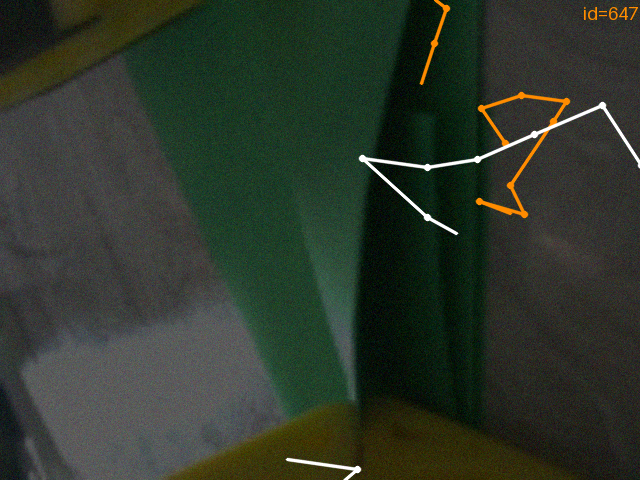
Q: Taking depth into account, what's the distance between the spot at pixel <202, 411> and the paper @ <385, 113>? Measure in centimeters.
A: Roughly 9.7 centimetres.
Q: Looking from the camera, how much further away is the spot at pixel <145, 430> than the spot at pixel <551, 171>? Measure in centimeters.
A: 12.1 centimetres behind.
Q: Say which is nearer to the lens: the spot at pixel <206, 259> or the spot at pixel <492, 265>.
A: the spot at pixel <492, 265>
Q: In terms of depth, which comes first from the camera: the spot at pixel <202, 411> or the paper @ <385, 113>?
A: The paper @ <385, 113> is closest.
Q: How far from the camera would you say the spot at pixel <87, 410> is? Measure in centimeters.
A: Depth: 23.5 centimetres.
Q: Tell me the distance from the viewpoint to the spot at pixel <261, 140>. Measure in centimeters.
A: It's 11.3 centimetres away.
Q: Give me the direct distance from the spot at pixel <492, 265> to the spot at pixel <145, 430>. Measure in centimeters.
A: About 13.9 centimetres.
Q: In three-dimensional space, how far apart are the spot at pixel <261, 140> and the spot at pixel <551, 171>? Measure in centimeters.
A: Somewhere around 5.5 centimetres.
